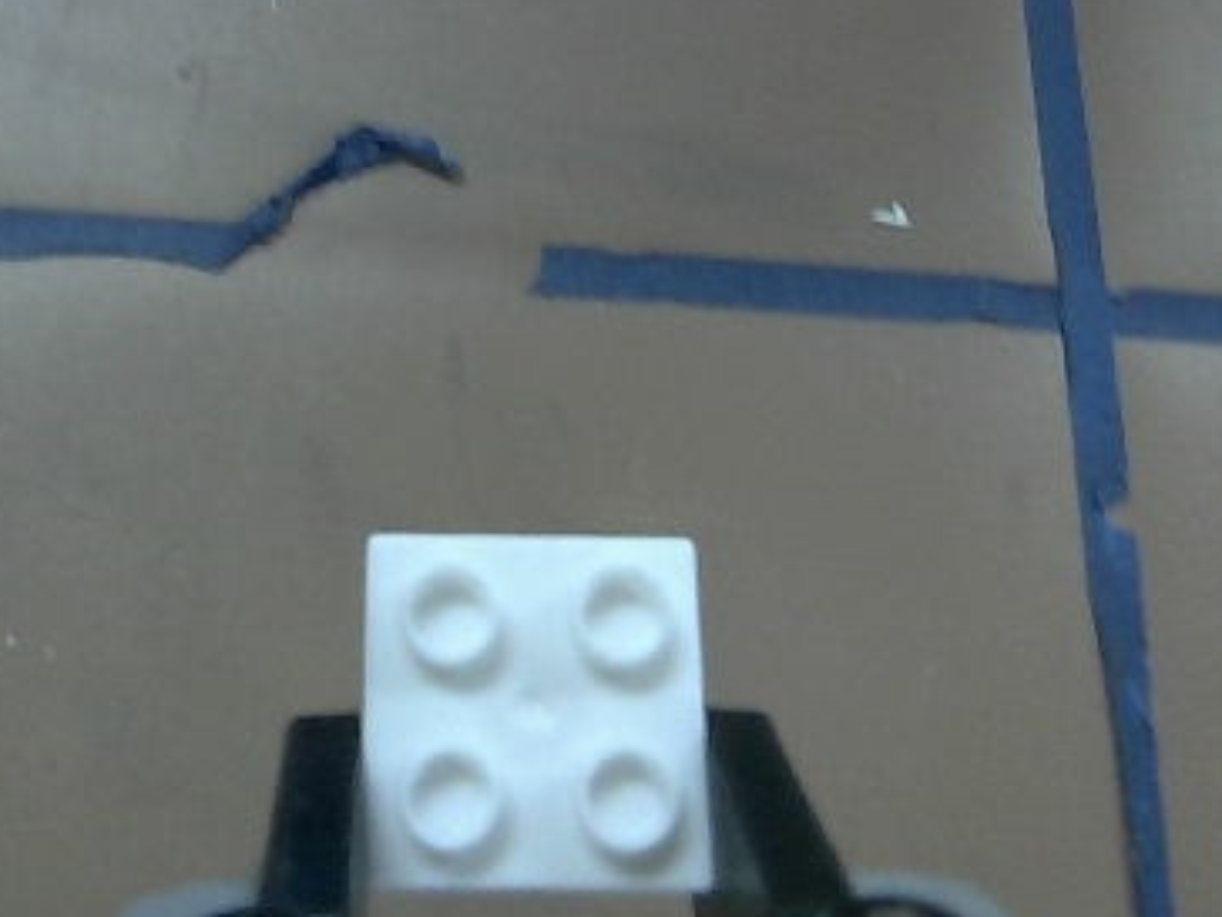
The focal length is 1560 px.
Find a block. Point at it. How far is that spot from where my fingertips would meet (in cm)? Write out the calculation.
Where the fingertips would meet: pixel (527, 811), depth: about 16.0 cm
Block: pixel (528, 660), depth: about 15.0 cm
Ahead = object depth - fingertip depth = 15.0 - 16.0 = -1.0 cm
Right of the fingertips: about -0.1 cm
Down from the fingertips: about -1.8 cm
Distance = sqrt(ahead^2 + right^2 + down^2) = sqrt((-1.0)^2 + (-0.1)^2 + (-1.8)^2) = 2.1 cm
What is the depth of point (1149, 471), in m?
0.29
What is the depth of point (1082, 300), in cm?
29.6
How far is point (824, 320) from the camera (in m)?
0.29
